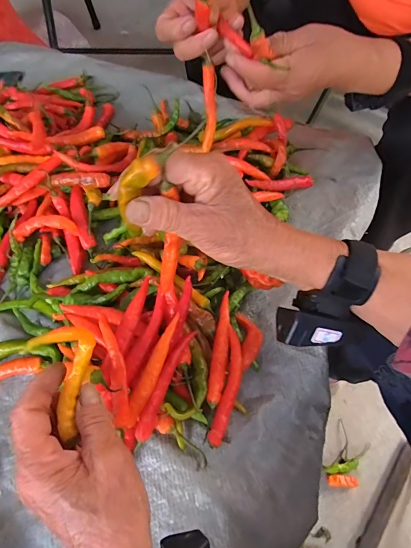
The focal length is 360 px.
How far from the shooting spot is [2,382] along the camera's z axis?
0.385m

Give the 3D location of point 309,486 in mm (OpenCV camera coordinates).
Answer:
(94, 191, 322)

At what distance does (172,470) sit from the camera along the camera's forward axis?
320mm

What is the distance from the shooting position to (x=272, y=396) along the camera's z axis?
339mm

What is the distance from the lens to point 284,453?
0.326m

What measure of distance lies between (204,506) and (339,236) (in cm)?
30.6

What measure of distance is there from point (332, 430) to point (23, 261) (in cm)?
64.6

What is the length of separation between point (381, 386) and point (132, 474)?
0.844 ft

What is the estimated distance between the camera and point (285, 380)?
0.348 meters

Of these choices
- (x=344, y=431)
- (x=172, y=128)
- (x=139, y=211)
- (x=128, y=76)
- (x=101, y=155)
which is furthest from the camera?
(x=344, y=431)

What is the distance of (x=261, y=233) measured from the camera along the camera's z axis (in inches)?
9.69

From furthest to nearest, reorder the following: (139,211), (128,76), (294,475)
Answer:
(128,76) > (294,475) > (139,211)

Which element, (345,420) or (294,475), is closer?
(294,475)

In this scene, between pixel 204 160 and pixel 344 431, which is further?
pixel 344 431

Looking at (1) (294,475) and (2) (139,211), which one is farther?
(1) (294,475)

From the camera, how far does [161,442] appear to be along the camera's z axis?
1.089ft

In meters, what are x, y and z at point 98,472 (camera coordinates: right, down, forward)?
(-0.064, 0.118, 0.213)

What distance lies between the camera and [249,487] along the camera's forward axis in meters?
0.306

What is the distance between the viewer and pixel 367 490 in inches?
26.45

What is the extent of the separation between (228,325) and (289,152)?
0.267m

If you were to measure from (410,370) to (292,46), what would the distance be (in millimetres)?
325

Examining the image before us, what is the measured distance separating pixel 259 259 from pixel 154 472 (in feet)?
0.717

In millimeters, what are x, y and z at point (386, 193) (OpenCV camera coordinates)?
(304, -136, 603)
